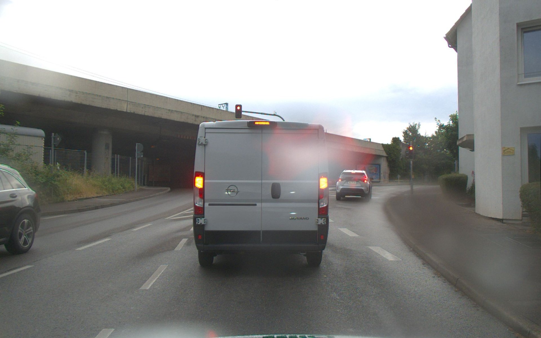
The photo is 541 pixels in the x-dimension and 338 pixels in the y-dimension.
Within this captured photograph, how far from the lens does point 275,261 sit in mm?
7245

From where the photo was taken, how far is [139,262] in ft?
25.2

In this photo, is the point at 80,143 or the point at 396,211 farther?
the point at 80,143

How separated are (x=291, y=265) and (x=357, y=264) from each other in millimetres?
1310

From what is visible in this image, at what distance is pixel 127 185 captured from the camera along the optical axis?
96.4ft

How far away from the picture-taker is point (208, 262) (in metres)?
6.51

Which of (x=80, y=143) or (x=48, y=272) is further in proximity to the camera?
(x=80, y=143)

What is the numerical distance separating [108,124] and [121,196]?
1250 centimetres

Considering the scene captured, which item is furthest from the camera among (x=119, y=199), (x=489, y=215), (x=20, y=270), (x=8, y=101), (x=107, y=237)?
(x=8, y=101)

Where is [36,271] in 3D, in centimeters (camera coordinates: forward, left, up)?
(702, 368, -154)

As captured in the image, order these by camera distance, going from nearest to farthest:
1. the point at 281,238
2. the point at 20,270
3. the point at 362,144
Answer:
the point at 281,238 → the point at 20,270 → the point at 362,144

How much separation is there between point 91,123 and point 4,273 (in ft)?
99.6

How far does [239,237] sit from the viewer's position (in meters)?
6.58

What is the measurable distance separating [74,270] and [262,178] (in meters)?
3.29

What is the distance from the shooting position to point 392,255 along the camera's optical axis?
8.48 m

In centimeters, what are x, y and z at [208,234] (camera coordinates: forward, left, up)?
(660, 97, -95)

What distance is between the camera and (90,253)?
8587 mm

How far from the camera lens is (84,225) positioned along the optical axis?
1305 centimetres

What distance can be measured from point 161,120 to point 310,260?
112 ft

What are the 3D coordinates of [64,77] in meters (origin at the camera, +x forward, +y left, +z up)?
(30.82, 14.26, 5.71)

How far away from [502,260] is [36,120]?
3403cm

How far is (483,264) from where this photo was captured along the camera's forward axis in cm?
704

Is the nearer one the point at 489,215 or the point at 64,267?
the point at 64,267
